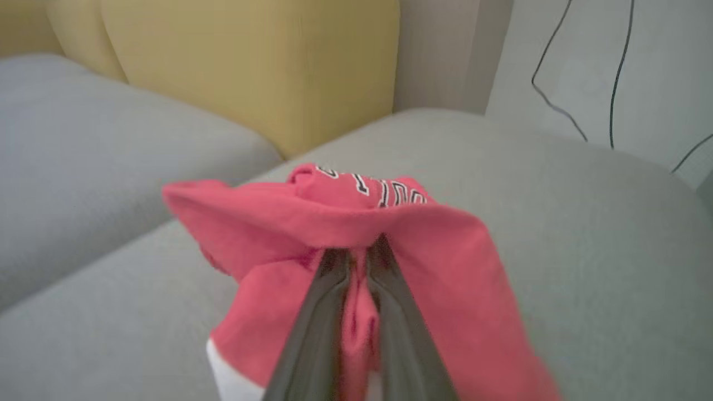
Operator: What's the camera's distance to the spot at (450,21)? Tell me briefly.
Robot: Looking through the camera, the spot at (450,21) is about 21.3in away.
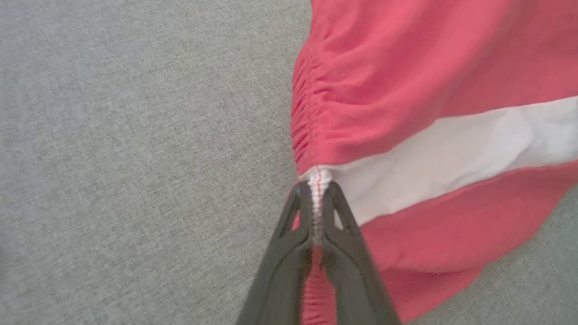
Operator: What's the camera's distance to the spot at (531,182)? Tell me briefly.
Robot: Looking through the camera, the spot at (531,182) is about 6.0in away.
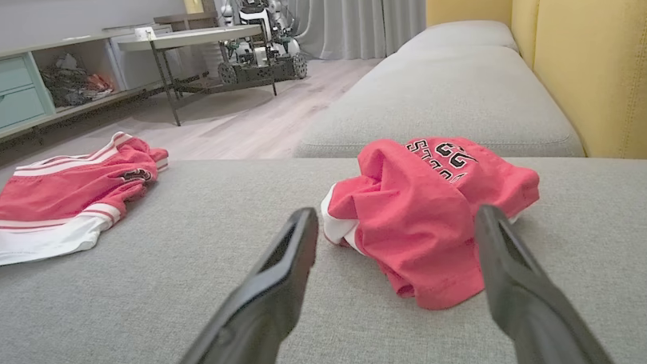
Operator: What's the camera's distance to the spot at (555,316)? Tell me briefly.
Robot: Looking through the camera, the spot at (555,316) is about 2.5in away.
